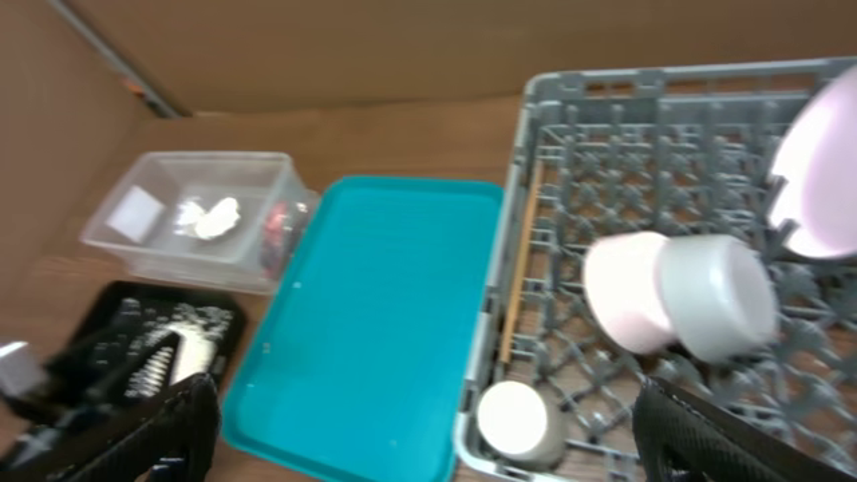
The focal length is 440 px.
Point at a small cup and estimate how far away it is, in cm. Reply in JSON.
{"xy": [518, 421], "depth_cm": 34.9}
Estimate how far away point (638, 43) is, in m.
0.597
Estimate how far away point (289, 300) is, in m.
0.615
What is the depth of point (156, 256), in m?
0.631
